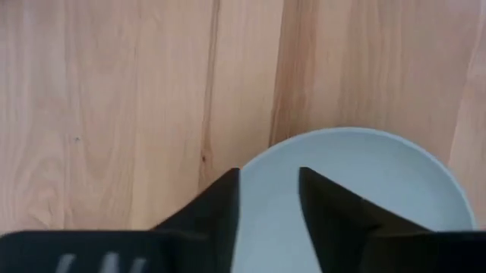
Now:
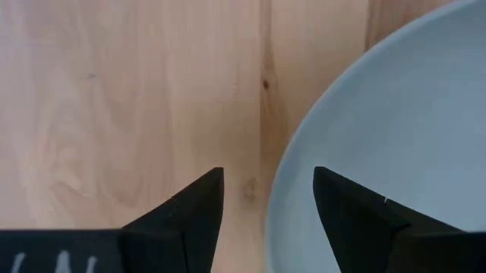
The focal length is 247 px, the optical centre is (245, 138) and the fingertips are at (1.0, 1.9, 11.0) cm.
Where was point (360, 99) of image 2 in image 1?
[263, 177]
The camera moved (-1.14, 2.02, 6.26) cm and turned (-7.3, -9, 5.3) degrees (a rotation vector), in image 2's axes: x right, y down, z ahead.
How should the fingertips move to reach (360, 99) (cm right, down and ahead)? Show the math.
Same point in image 1: (263, 177)
Lens distortion: small
Corrected for the turn = (263, 177) rotated by (7.3, 9, -5.3) degrees = (304, 142)
Disparity in x = 304 - 360 = -56 px
Pixels from centre = 304 - 245 = 59 px
Depth = (focal length * move right - pixels from centre * move ahead) / disparity = (247 * (-1.14) - 59 * 6.26) / (-56) = (-281.58 - 369.34) / (-56) = -650.92 / (-56) = 11.6 cm
Right of the camera = (x - centre x) * depth / focal length = (360 - 245) * 11.6 / 247 = 5.4 cm
Down from the camera = (y - centre y) * depth / focal length = (99 - 138) * 11.6 / 247 = -1.8 cm
Offset = (right, down, depth) - fingertips = (5.4, -1.8, 11.6) - (1.0, 1.9, 11.0) = (4.4, -3.7, 0.6) cm
Would closing now pinch that exact spot? no
